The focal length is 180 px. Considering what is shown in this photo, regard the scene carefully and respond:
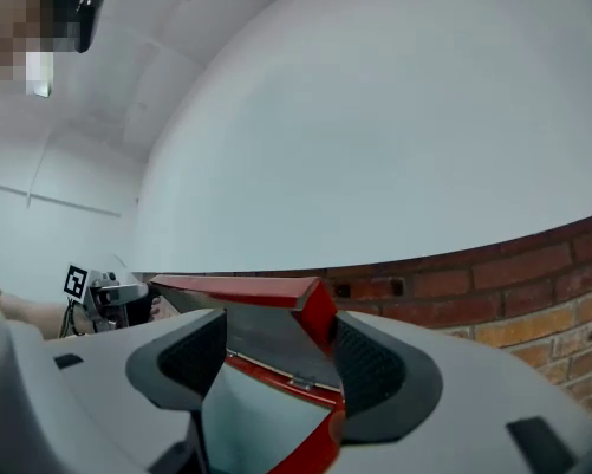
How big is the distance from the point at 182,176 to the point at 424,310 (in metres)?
1.046

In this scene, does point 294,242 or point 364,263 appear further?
point 294,242

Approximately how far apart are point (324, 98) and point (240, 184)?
0.980 feet

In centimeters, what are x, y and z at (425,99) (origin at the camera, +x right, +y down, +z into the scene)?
(21.7, -21.4, 20.6)

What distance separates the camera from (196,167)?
0.669 metres

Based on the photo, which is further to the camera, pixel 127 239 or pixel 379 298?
pixel 127 239

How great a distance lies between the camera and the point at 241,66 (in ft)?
1.994

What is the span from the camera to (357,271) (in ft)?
1.271

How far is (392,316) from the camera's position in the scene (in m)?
0.333

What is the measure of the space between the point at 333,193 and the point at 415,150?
14.4 cm

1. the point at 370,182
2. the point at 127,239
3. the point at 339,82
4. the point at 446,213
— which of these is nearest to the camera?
the point at 446,213

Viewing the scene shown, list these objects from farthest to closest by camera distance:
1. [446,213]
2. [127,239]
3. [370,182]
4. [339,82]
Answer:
[127,239], [339,82], [370,182], [446,213]

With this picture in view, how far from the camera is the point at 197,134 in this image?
0.754 metres

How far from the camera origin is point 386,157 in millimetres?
245

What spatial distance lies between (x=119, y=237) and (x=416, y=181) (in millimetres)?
2806

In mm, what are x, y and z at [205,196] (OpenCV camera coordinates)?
(-320, -138, 571)

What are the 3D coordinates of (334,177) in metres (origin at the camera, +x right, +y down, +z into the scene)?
(0.068, -0.101, 0.295)

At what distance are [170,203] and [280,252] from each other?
0.835m

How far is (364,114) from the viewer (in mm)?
268

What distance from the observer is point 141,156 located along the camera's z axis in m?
1.974

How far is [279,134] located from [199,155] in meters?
0.500

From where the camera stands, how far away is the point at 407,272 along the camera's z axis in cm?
32.8

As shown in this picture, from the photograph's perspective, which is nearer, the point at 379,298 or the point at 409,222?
the point at 409,222
